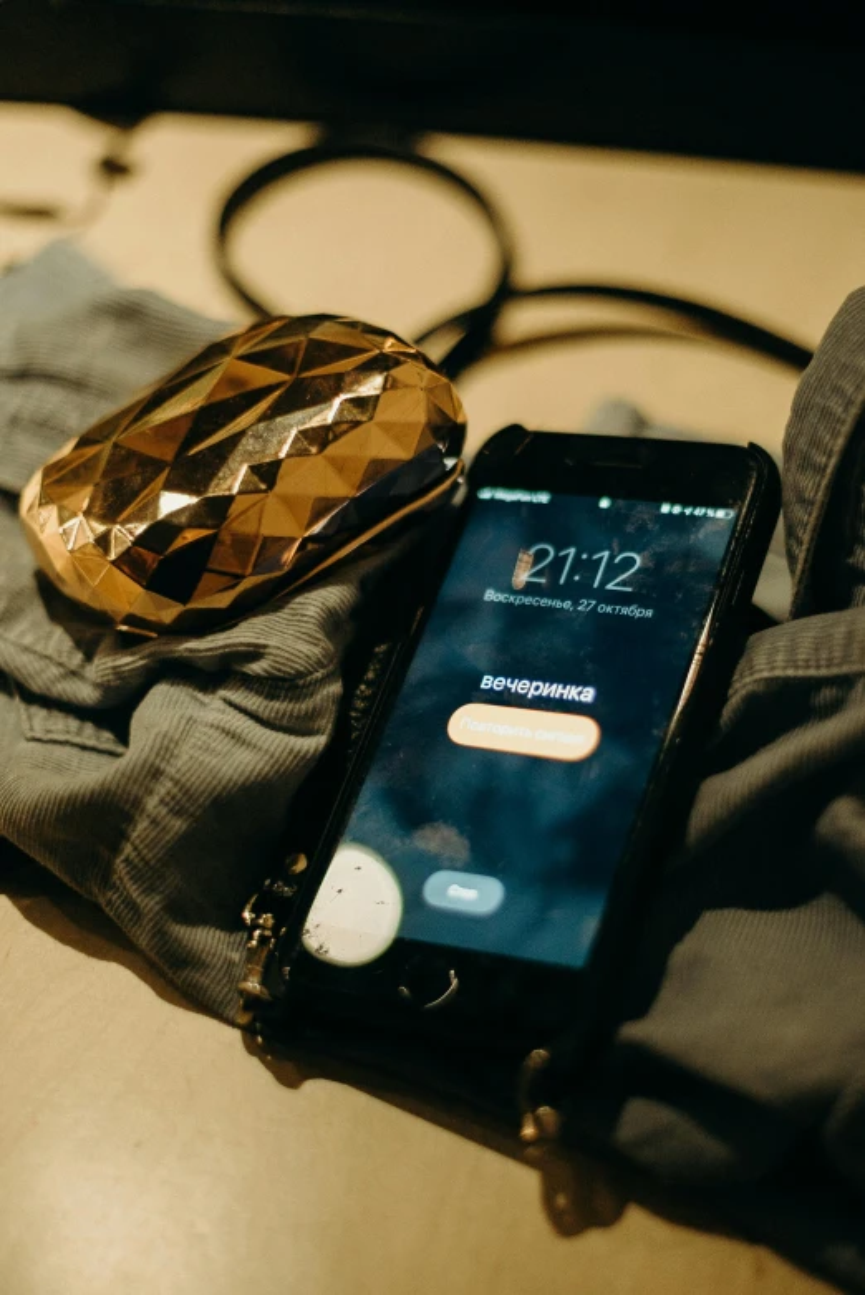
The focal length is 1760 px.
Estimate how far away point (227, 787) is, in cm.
32.7
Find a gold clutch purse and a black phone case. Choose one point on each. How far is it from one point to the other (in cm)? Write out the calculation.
Gold clutch purse: pixel (246, 474), depth ≈ 33.9 cm
Black phone case: pixel (430, 1044), depth ≈ 31.3 cm
Difference in the image plane ≈ 11.0 cm
Depth difference = 33.9 − 31.3 = 2.6 cm
Total distance = √(difference in the image plane² + depth difference²) = √(11.0² + 2.6²) = 11.3 cm
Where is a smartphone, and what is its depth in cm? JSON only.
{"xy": [534, 736], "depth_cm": 33.2}
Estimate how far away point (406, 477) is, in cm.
34.8
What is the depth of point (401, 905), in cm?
32.1
